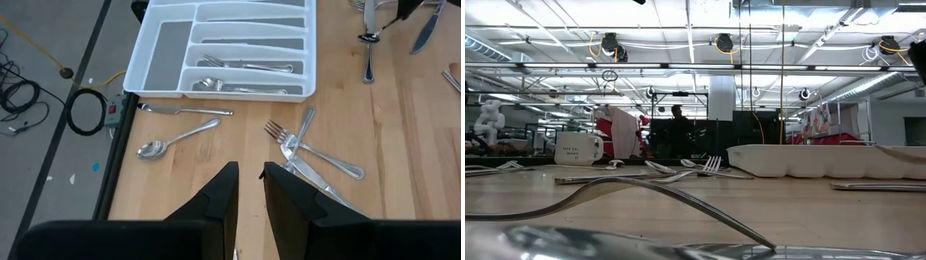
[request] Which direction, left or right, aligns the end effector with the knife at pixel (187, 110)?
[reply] left
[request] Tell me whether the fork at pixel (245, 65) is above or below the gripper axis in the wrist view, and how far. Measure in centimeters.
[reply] up: 1.9
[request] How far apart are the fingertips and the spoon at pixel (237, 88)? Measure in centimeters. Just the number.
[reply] 39.3
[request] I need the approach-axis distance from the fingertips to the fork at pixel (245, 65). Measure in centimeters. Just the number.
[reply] 42.6
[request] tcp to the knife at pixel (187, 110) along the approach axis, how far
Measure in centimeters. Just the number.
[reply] 38.5
